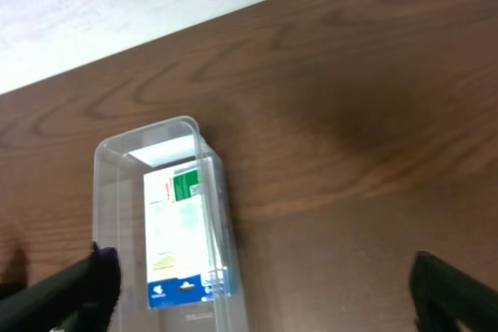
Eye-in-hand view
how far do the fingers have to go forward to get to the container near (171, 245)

21.1 cm

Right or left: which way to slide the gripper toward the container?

Left

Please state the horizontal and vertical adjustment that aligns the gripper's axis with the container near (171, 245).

Left: 11.2 cm and down: 16.5 cm

